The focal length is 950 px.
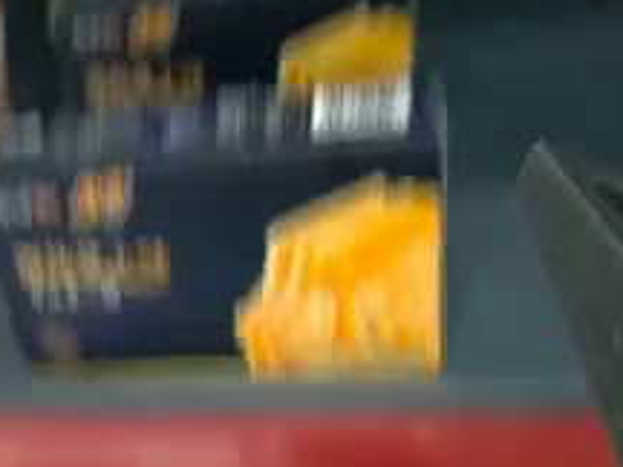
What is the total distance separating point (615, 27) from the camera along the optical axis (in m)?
0.523

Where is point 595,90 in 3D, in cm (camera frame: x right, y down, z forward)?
(12.6, -6.6, 48.1)

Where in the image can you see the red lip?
(312,456)

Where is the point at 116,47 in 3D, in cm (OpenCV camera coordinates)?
(-7.3, -7.0, 34.9)

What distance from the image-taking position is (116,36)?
347mm

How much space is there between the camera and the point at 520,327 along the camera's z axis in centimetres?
36.2

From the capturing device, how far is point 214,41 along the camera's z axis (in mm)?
348

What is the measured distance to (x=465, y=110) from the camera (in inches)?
18.65

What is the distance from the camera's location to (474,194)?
42.2cm

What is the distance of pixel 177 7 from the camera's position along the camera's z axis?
0.342m

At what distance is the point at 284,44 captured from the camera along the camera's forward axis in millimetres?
350
